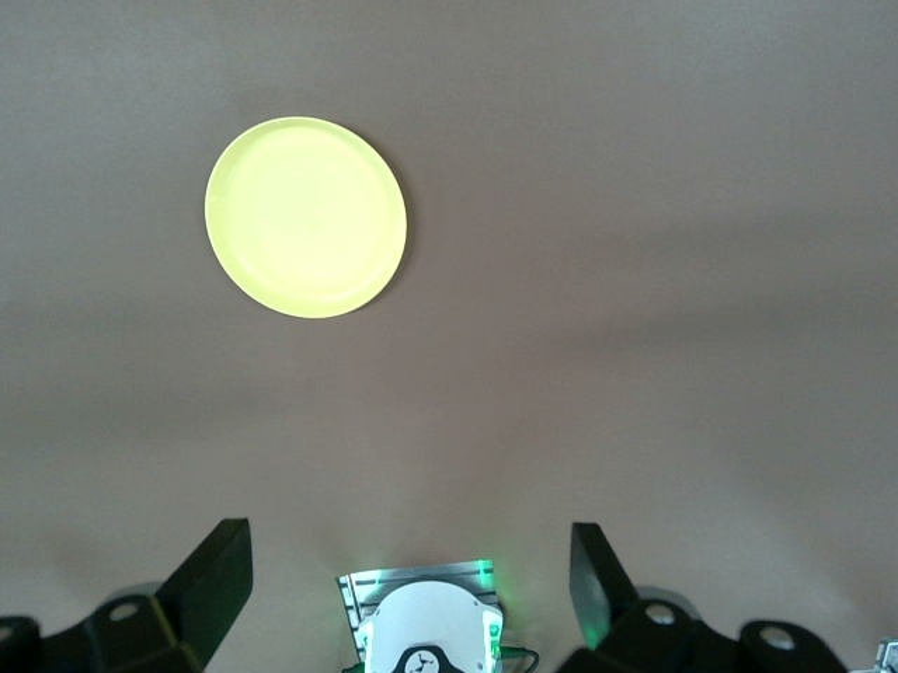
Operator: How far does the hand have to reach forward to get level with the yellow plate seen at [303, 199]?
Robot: The fingertips would draw level with the yellow plate seen at [303, 199] after a forward move of 36.0 centimeters.
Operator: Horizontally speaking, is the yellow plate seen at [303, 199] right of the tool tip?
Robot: no
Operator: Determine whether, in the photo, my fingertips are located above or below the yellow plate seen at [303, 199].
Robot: In the photo, the fingertips are below the yellow plate seen at [303, 199].
